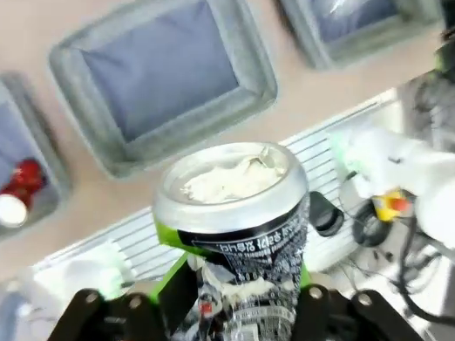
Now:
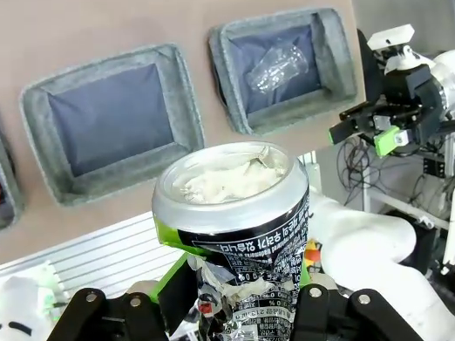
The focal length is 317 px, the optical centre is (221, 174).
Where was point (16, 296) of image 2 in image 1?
[76, 281]
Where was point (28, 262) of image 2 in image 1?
[87, 242]
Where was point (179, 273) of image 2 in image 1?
on the gripper
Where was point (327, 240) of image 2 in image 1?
[421, 188]
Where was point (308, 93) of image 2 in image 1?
[385, 19]
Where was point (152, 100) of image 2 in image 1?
[207, 41]
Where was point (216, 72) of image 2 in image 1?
[279, 1]
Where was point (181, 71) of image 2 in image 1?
[239, 0]
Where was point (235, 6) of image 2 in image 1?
out of view
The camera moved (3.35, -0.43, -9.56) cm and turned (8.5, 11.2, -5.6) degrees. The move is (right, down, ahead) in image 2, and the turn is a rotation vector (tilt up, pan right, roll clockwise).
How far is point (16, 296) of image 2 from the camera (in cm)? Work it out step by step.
Same point in image 1: (76, 281)
Lens distortion: too large to triangulate
Depth by eye ≈ 63.4 cm
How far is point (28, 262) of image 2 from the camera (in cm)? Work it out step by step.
Same point in image 1: (87, 242)
Lens distortion: too large to triangulate
Depth by eye ≈ 68.3 cm
